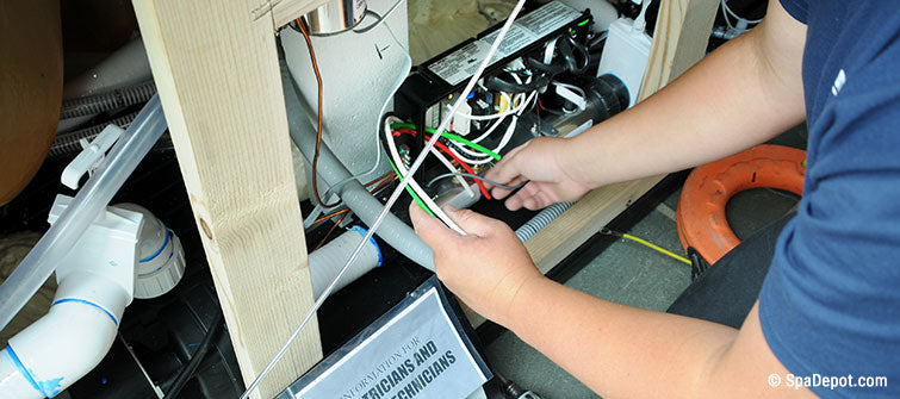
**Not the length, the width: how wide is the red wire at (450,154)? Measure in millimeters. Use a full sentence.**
The true width of the red wire at (450,154) is 7 millimeters.

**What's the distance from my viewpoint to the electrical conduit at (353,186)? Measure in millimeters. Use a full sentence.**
Seen from the camera, the electrical conduit at (353,186) lies at a depth of 1081 millimeters.

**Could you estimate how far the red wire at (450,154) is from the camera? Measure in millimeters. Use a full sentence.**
The red wire at (450,154) has a depth from the camera of 1208 millimeters.

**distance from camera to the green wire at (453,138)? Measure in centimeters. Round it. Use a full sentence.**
The range from the camera to the green wire at (453,138) is 119 centimeters.

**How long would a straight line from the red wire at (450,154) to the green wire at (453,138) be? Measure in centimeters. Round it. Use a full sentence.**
Measured point to point, the red wire at (450,154) and the green wire at (453,138) are 3 centimeters apart.

